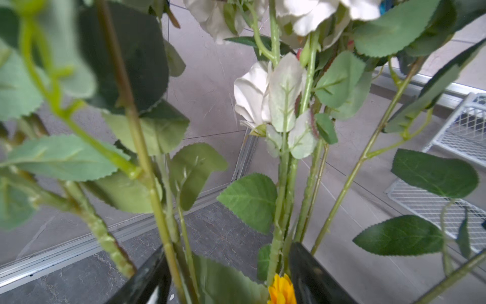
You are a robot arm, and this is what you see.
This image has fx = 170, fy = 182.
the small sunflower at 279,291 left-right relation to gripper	right
